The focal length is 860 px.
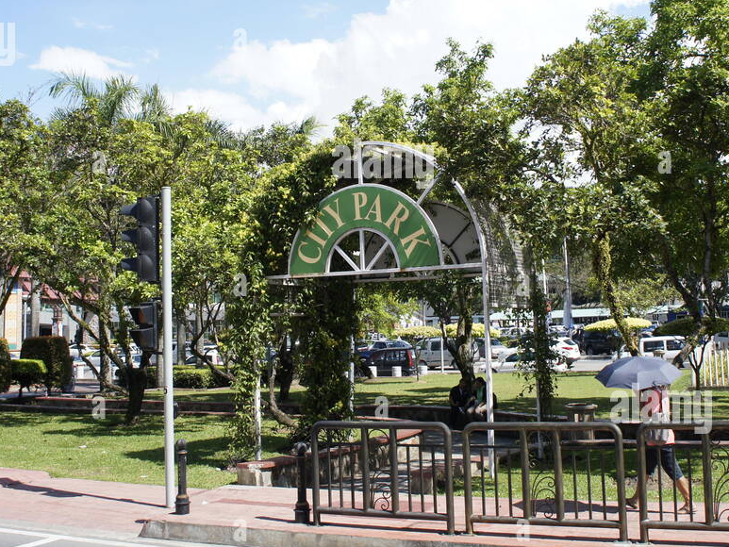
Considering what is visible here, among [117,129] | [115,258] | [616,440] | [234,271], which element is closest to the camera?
[616,440]

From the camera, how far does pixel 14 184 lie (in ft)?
69.8

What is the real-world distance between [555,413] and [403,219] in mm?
7998

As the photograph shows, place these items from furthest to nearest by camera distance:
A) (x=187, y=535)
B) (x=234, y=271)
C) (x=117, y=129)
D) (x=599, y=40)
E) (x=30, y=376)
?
(x=30, y=376) → (x=117, y=129) → (x=599, y=40) → (x=234, y=271) → (x=187, y=535)

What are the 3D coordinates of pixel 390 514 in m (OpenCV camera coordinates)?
(0.29, 2.57, 9.41)

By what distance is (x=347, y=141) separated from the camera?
43.3 feet

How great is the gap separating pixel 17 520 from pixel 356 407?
1006cm

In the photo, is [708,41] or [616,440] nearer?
[616,440]

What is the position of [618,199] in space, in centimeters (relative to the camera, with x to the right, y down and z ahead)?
(396, -115, 1320)

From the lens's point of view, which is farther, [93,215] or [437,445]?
[93,215]

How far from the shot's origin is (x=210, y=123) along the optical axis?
119ft

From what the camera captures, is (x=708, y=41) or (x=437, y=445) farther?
(x=708, y=41)

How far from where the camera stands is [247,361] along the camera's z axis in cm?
1364

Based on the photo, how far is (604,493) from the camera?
8.35 m

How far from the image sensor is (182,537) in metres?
10.0

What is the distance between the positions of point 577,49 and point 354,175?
17.2 feet

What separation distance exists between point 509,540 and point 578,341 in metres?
47.7

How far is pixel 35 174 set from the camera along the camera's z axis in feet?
71.8

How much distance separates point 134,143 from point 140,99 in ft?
30.1

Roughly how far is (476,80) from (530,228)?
550 centimetres

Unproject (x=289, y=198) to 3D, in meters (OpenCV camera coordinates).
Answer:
(-1.19, -1.19, 13.49)

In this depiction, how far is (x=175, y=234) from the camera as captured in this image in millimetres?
17970

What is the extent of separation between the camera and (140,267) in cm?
1104
